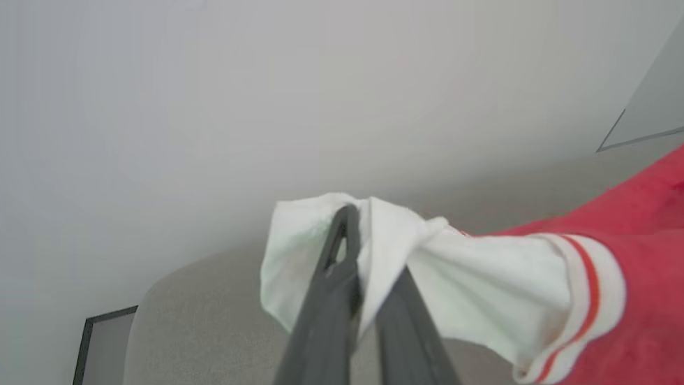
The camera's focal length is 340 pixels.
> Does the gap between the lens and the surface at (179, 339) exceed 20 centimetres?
yes
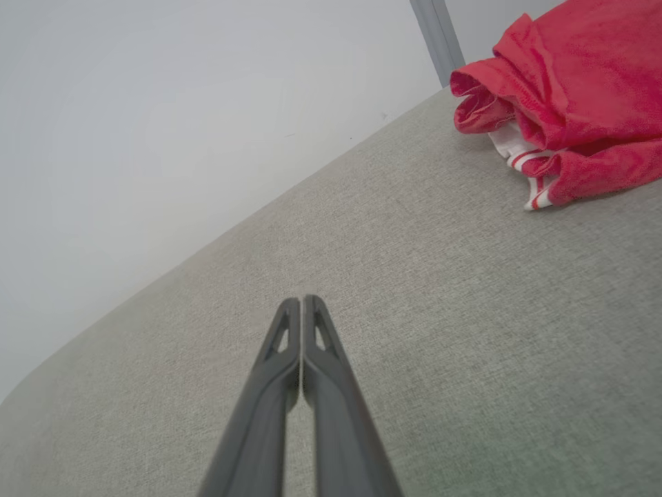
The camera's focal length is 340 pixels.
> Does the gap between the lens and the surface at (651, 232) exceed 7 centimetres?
yes
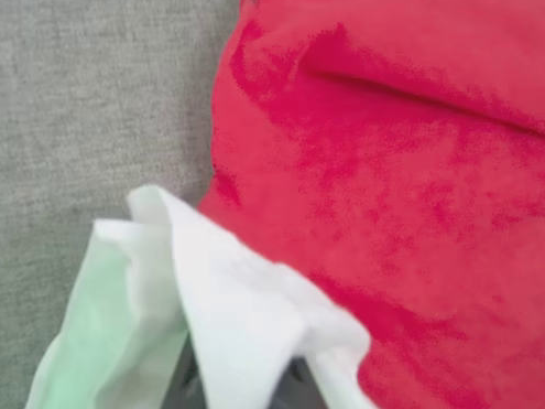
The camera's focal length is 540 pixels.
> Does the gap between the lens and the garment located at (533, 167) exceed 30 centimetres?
no
